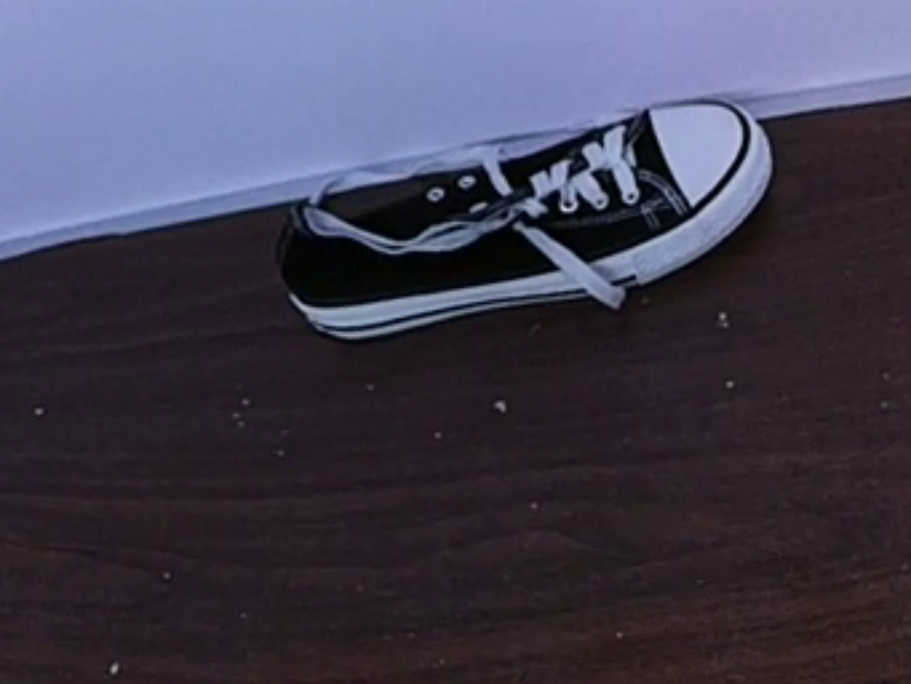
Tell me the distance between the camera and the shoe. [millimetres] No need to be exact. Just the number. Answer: 429
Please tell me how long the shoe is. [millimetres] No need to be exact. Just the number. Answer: 249
